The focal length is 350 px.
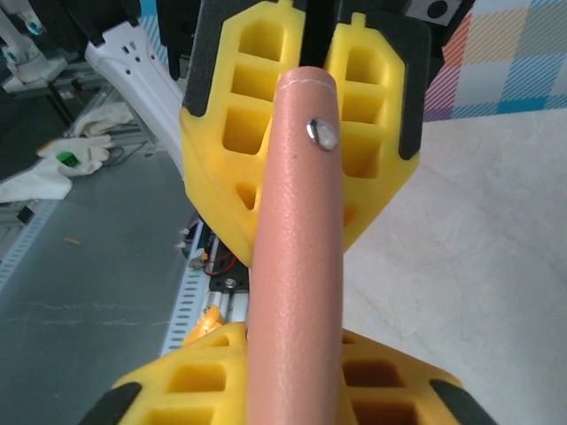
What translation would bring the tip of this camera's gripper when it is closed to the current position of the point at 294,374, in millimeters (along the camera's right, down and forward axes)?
(1, -14, -47)

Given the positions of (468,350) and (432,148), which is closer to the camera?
(468,350)

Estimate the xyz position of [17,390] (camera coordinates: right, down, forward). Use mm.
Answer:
(-353, 237, 465)

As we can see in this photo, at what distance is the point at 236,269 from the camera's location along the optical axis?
519 mm

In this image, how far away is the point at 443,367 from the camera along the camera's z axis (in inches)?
15.23

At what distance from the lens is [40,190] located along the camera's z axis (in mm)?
747

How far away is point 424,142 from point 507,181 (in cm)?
15.5

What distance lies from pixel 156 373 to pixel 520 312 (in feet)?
1.54

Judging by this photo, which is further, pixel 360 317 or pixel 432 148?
pixel 432 148

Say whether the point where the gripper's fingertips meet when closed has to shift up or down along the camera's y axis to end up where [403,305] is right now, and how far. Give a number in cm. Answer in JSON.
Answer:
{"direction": "down", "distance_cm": 8.2}

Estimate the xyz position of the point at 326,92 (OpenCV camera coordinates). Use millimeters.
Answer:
(9, -23, 65)

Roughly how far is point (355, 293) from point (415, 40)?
1.341 feet

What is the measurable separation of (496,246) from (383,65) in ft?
1.55

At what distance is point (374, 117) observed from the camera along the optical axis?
92mm

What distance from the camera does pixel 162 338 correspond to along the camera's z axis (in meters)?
0.48

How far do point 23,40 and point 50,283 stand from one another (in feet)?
3.17

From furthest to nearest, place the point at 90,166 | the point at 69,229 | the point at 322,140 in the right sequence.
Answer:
the point at 90,166 → the point at 69,229 → the point at 322,140

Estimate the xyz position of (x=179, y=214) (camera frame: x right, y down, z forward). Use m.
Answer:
(-0.182, 0.002, 0.632)

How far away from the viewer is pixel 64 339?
1.651 ft

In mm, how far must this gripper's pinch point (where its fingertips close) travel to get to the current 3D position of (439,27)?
115

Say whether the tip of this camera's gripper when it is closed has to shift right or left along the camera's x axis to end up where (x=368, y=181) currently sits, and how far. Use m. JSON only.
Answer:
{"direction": "right", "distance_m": 0.020}

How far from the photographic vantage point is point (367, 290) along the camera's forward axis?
1.526ft

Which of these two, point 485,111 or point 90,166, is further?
point 90,166

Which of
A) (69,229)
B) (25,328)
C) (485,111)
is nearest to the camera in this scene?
(25,328)

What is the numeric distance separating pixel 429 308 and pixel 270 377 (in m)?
0.44

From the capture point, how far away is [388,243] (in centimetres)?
50.8

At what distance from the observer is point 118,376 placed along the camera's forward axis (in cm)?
45.2
